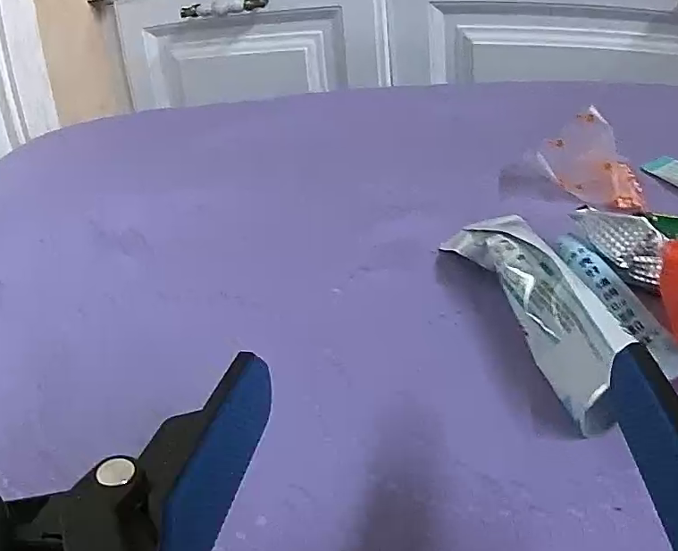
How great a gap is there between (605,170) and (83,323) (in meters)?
0.28

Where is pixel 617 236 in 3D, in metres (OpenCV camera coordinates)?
(0.116, -0.015, 0.209)

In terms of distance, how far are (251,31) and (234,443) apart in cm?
61.9

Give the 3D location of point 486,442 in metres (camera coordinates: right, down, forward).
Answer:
(0.046, 0.055, 0.167)

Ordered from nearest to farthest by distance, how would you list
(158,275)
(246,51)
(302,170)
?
(158,275)
(302,170)
(246,51)

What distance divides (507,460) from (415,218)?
153mm

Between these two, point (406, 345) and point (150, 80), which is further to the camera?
point (150, 80)

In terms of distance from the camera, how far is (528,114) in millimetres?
387

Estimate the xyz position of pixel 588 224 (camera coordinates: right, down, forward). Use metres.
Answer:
(0.106, -0.021, 0.216)

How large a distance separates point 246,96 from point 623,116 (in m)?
0.47

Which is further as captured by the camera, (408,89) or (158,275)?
(408,89)

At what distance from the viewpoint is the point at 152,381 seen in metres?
0.21

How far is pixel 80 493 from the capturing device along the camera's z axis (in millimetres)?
74

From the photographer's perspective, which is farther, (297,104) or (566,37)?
(566,37)

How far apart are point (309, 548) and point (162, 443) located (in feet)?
0.26

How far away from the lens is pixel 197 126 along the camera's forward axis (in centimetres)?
45.4

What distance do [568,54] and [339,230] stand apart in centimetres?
42.0

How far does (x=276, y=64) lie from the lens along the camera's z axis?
635mm

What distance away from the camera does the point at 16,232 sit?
0.34 meters

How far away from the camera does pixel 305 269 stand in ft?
0.85

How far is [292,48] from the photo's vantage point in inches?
24.30

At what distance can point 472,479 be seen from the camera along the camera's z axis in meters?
0.16

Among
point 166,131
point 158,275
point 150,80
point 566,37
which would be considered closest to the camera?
point 158,275
